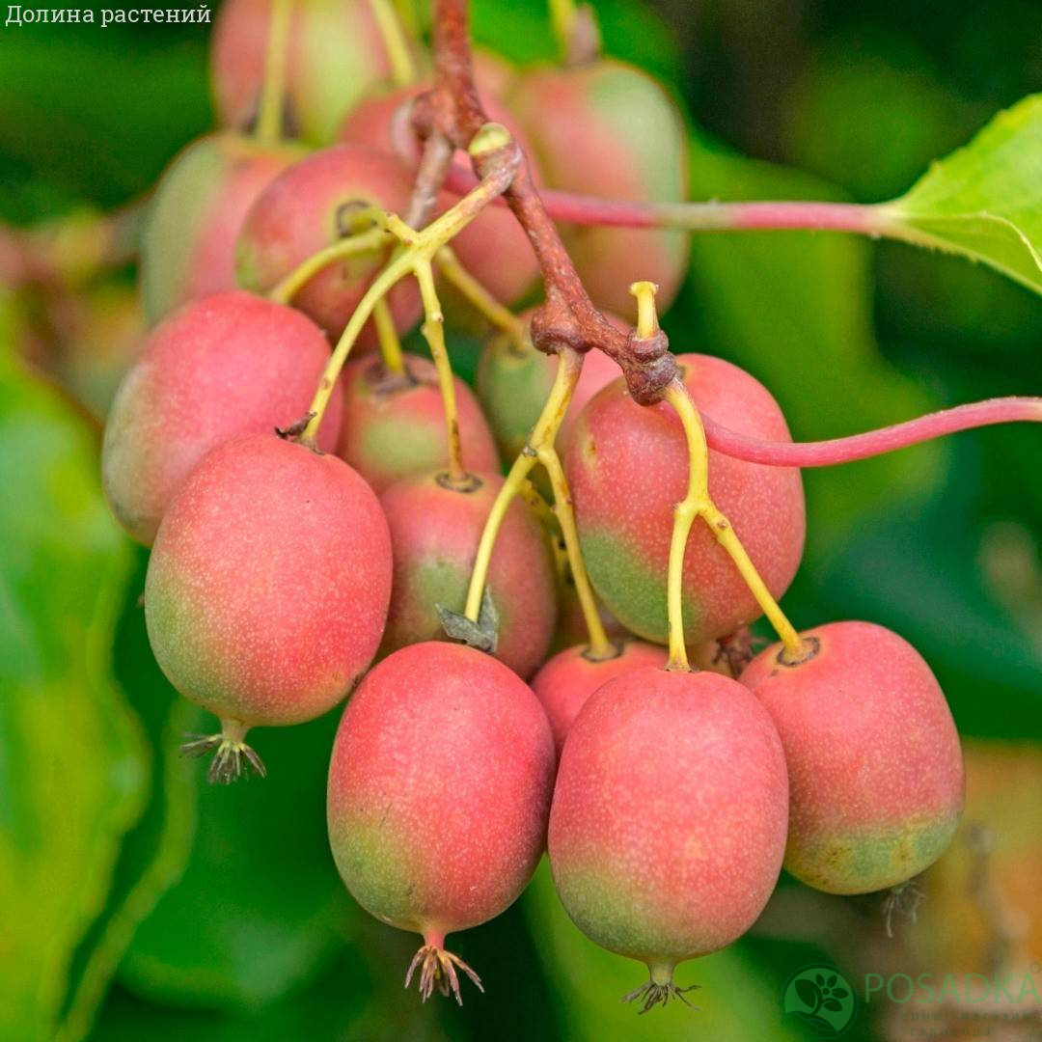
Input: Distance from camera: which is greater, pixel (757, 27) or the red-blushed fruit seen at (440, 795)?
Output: pixel (757, 27)
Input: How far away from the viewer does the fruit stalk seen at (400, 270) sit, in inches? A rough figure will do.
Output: 8
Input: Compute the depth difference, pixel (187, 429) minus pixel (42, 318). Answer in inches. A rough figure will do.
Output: -3
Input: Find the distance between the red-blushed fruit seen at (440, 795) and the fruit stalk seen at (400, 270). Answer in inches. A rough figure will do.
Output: 2
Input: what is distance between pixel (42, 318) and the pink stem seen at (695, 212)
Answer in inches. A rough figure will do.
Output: 4
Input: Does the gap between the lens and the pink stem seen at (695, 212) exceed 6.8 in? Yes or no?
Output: yes
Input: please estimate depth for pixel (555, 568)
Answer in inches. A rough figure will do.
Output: 9
